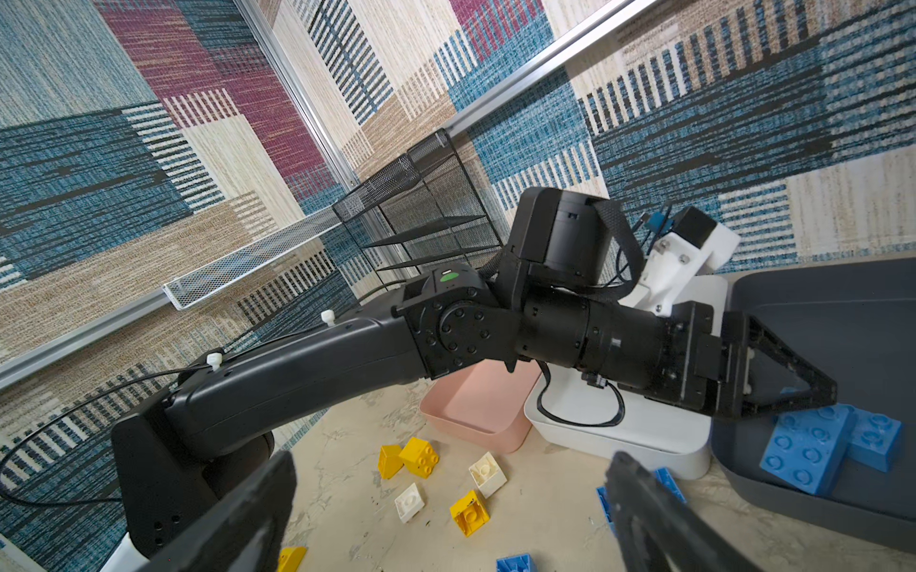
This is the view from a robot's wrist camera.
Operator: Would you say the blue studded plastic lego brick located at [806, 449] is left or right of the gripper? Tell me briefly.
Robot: Should be right.
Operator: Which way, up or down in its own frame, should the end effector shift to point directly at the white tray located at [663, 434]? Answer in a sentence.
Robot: In the gripper's frame, pointing straight at the white tray located at [663, 434] requires the gripper to move down.
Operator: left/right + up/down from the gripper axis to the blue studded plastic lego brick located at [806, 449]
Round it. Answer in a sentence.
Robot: The gripper should go 0.26 m to the right and 0.12 m down.
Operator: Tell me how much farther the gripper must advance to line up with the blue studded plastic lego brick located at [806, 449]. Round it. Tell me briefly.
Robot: 0.09 m more.
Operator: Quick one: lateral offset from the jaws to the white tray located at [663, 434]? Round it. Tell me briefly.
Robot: Should be 0.22 m to the right.
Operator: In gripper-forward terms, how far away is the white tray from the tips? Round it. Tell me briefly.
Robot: Still 0.17 m.
